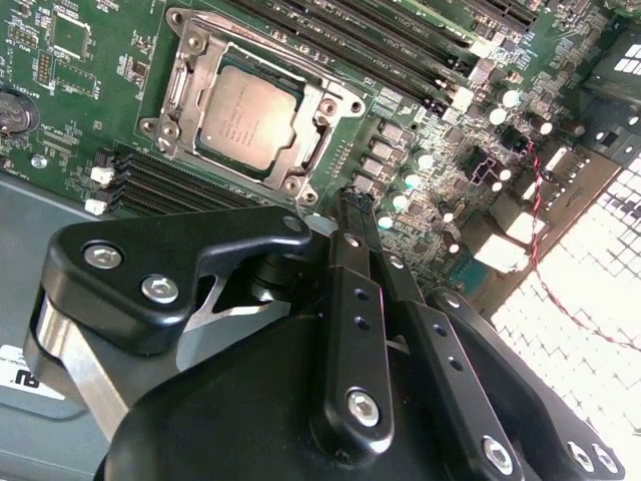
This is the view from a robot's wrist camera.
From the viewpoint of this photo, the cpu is 198 mm away.
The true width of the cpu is 45 mm.
